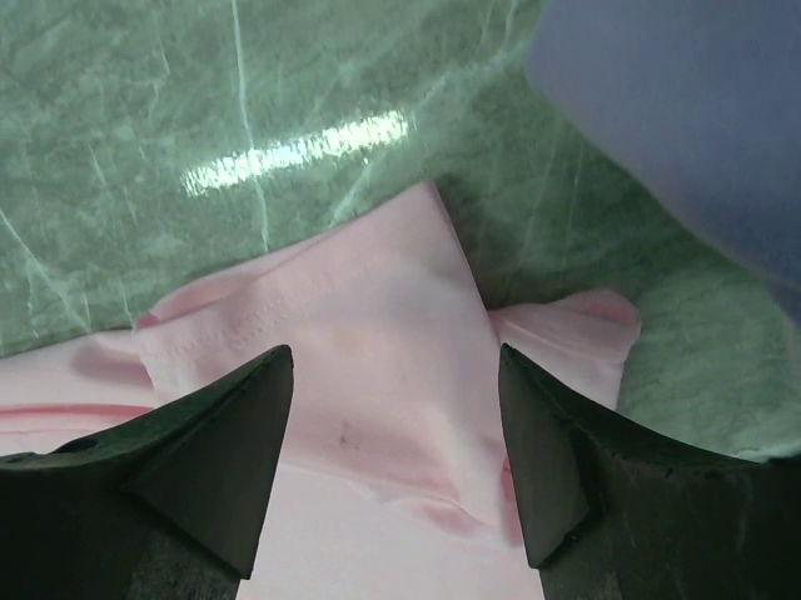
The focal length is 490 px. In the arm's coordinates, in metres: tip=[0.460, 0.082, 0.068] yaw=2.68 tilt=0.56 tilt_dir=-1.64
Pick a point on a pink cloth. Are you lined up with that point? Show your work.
Pink cloth: pixel (373, 300)
Where the gripper would land: (421, 312)
Offset right in the picture ≈ -0.019 m
Offset up in the picture ≈ 0.000 m
Picture right, in the arm's axes = (cos(yaw), sin(yaw)) = (cos(2.68), sin(2.68)) = (-0.895, 0.445)
Picture up, in the arm's axes = (-sin(yaw), cos(yaw)) = (-0.445, -0.895)
Move = offset right · picture right + offset up · picture up = -0.019 · (-0.895, 0.445) + 0.000 · (-0.445, -0.895) = (0.017, -0.008) m
Goal = tip + move = (0.460, 0.082) + (0.017, -0.008) = (0.477, 0.074) m
Length of the move = √(0.017² + (-0.008)²) = 0.019 m
Lined up (within 0.02 m)? 0.019 < 0.02, so yes
